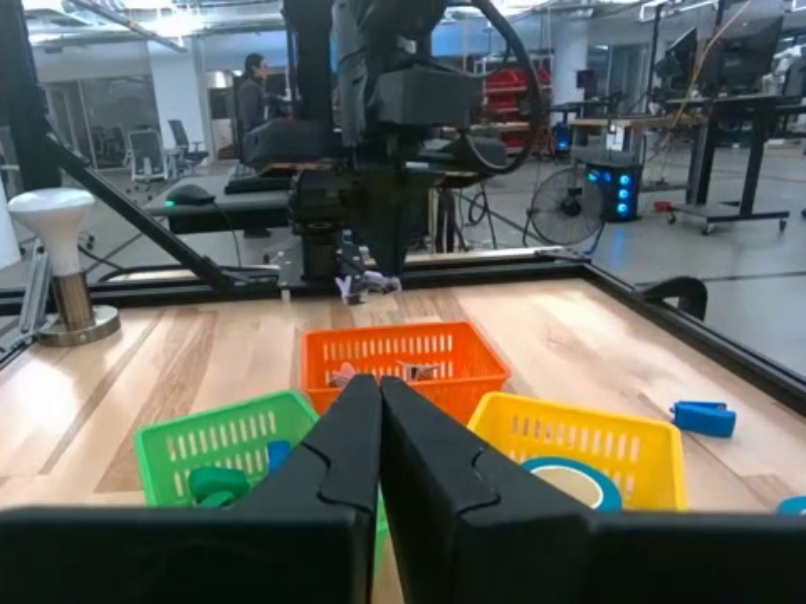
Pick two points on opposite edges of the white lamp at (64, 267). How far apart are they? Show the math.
Physical span ≈ 18.0 cm
Endpoints: (48, 191), (80, 343)
Span in the image = √((80 − 48)² + (343 − 191)²) = 155 px
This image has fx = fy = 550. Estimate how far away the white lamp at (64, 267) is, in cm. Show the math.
Distance = focal length × physical span ÷ span in the image = 550 × 18.0 ÷ 155 = 63.9 cm
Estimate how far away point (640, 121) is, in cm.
348.5
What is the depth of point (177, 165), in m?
4.028
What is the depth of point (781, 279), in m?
2.618
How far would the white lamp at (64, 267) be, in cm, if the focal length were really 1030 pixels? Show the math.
Distance = focal length × physical span ÷ span in the image = 1030 × 18.0 ÷ 155 = 119.6 cm
